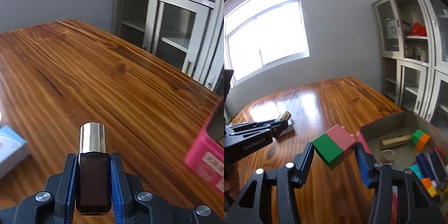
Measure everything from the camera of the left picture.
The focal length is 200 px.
Jaw opening for the shiny metal cap at (93, 137)? Measure in centimeters. Answer: about 1.7 cm
Distance from camera: which is greater, the table at (62, 75) or the shiny metal cap at (93, 137)? Answer: the table
Tell me the distance between the camera and the tin at (205, 148). Measure in centimeters. Answer: about 20.0 cm
Camera-to-small dark bottle at (93, 184) range? Measure in centimeters. Answer: about 10.4 cm
